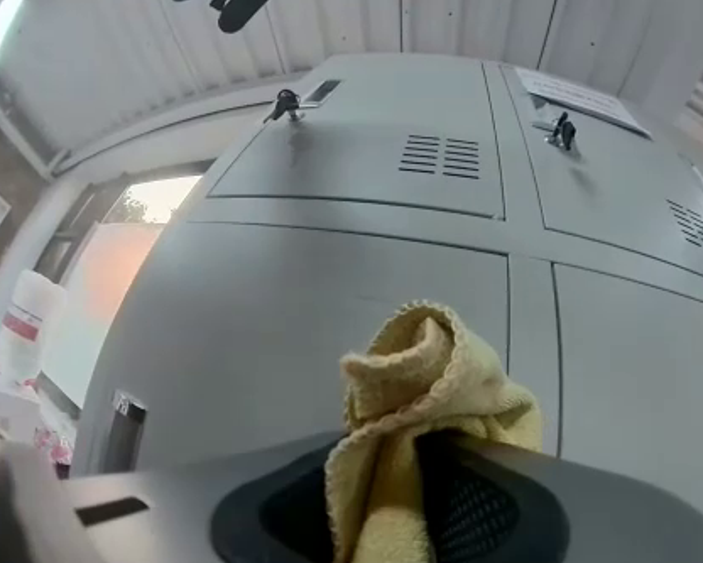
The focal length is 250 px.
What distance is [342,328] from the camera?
14.1 centimetres

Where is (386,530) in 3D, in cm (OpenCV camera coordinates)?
(1.0, 9.3, 7.0)

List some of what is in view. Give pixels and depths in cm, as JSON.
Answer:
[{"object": "door", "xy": [294, 310], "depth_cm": 15.2}, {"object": "cloth", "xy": [404, 445], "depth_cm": 8.2}]

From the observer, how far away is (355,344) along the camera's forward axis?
0.135 metres

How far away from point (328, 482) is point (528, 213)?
20.4 centimetres

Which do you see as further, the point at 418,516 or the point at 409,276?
the point at 409,276

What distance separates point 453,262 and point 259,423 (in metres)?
0.145

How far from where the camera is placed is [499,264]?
5.64 inches

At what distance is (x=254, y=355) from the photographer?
0.142 metres

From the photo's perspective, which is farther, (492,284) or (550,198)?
(550,198)

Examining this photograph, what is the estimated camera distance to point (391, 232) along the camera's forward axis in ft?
0.558

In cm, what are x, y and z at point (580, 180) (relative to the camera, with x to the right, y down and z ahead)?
(20.5, -10.1, 17.3)

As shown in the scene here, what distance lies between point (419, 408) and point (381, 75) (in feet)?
1.458

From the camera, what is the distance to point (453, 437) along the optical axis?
0.078 m

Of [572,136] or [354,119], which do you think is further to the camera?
[354,119]

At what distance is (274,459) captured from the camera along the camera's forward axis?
11.1 centimetres

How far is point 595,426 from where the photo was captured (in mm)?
83

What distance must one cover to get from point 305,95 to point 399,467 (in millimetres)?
423
